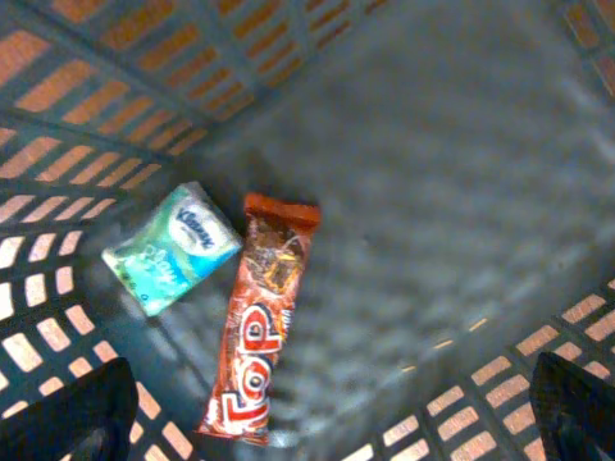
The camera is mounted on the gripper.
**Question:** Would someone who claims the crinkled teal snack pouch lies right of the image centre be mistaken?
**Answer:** Yes.

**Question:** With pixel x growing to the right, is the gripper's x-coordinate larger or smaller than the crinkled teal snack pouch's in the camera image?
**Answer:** Larger.

